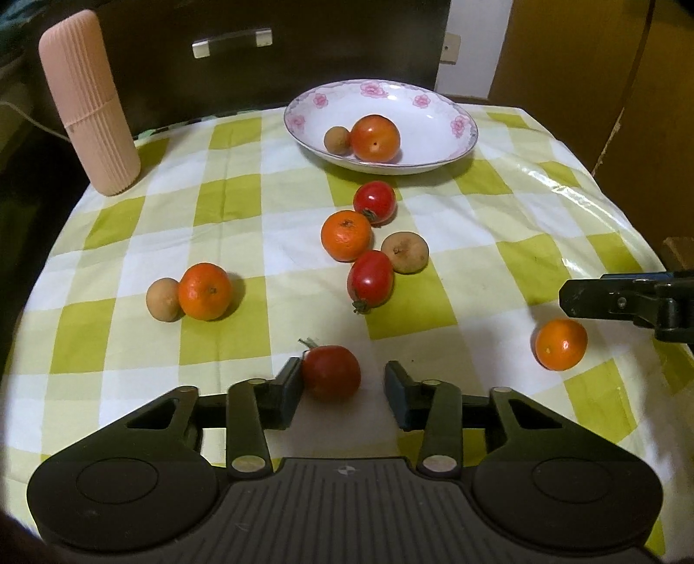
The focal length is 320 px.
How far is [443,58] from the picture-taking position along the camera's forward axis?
0.706 meters

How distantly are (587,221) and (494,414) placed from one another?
11.03 inches

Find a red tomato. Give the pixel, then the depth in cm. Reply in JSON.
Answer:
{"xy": [331, 370], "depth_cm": 14.9}

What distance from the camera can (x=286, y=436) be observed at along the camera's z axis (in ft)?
0.500

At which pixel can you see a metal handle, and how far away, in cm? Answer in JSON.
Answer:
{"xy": [231, 41], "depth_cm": 26.6}

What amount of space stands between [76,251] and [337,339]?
0.244m

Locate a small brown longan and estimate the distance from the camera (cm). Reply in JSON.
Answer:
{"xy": [337, 140], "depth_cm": 25.6}

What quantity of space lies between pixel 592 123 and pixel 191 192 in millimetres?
811

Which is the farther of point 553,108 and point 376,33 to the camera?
point 553,108

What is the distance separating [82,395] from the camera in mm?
148

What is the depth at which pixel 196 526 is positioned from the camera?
41 millimetres

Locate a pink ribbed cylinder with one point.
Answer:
[88, 103]

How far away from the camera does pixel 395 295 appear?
205 mm

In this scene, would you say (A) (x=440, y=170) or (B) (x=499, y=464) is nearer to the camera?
(B) (x=499, y=464)

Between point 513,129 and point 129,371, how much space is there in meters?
0.446

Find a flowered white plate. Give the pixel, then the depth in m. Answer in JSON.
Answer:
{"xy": [433, 113], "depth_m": 0.311}

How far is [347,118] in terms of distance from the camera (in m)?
0.313

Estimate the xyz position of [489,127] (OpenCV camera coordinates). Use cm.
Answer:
(16.9, -19.7, 32.1)

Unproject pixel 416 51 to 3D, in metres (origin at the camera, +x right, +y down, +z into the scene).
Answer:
(0.096, -0.330, 0.344)

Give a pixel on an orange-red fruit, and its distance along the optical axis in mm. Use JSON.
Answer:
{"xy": [374, 138], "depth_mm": 244}

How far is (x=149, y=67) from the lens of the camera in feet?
0.862

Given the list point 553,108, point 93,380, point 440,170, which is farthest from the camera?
point 553,108

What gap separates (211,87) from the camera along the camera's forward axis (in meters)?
0.319
